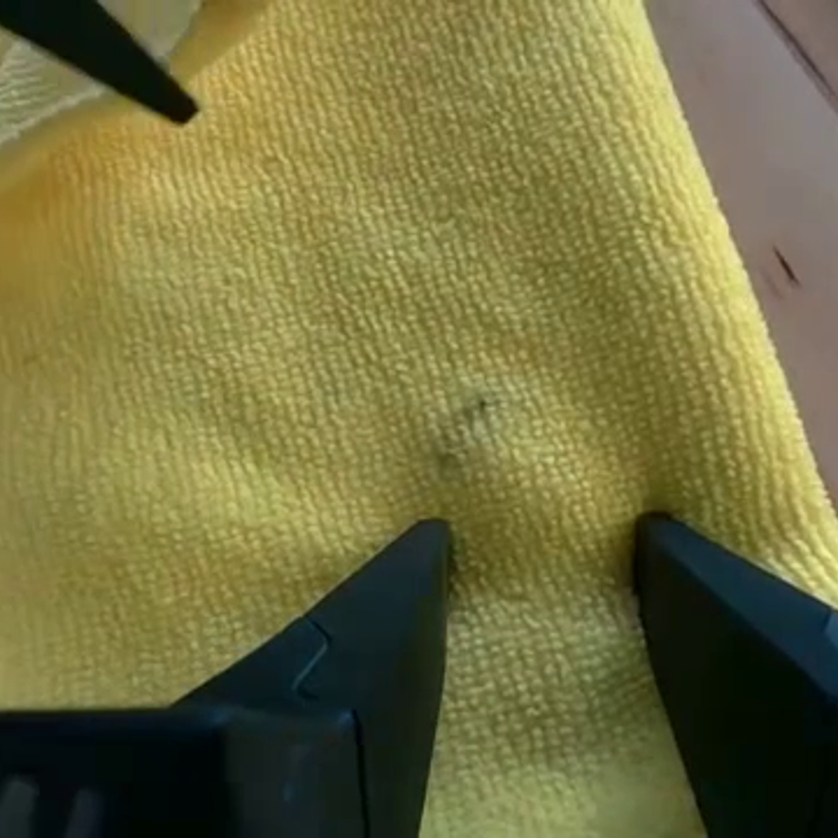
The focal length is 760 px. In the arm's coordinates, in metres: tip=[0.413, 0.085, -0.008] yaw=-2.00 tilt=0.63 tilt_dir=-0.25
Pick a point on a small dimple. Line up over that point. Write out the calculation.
Small dimple: pixel (469, 431)
Where the gripper would land: (552, 550)
Gap right in the image ≈ -0.012 m
Gap up in the image ≈ 0.016 m
Image right, in the arm's axes = (cos(yaw), sin(yaw)) = (cos(-2.00), sin(-2.00)) = (-0.416, -0.909)
Image up, in the arm's axes = (-sin(yaw), cos(yaw)) = (0.909, -0.416)
Move = gap right × image right + gap up × image up = -0.012 × (-0.416, -0.909) + 0.016 × (0.909, -0.416) = (0.020, 0.004) m
Target = tip + move = (0.413, 0.085) + (0.020, 0.004) = (0.433, 0.089) m
Length of the move = √(0.020² + 0.004²) = 0.02040 m
Already lined up (within 0.02 m)? 0.02040 ≥ 0.02, so no
